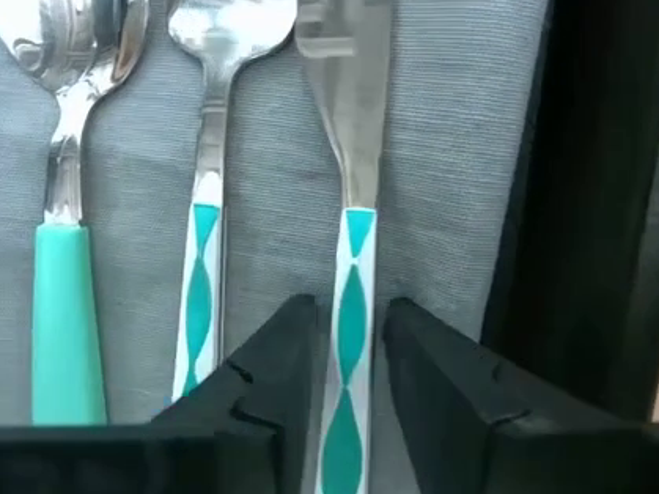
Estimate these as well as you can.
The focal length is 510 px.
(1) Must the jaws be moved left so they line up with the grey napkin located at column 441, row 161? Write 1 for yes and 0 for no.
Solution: 0
